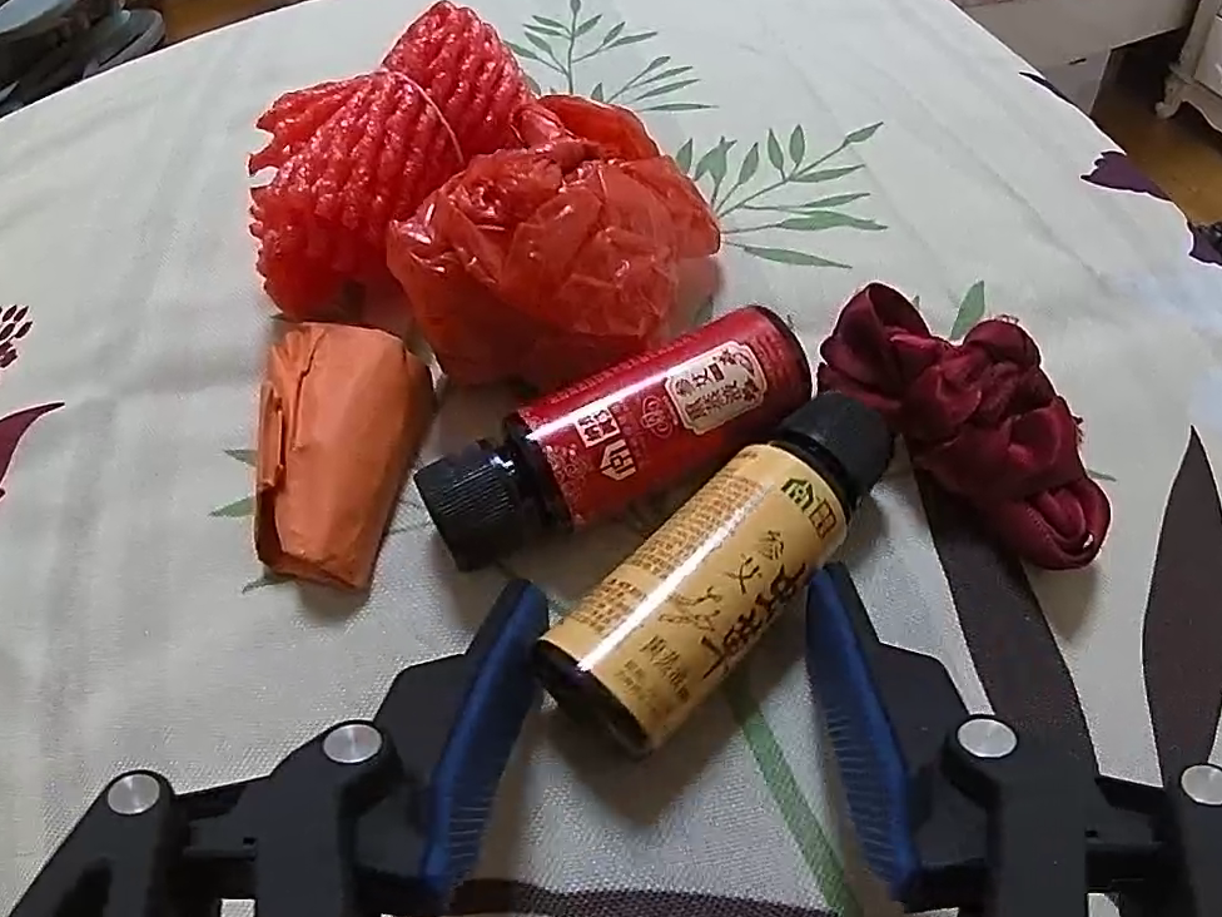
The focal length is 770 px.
After rotating the image 180 degrees, is the yellow-labelled bottle at [680, 611] on the left or right of the orange wrapper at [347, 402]?
left
Which way, left or right in the camera's view, would the yellow-labelled bottle at [680, 611] move if kicked on the side turned toward the orange wrapper?
right
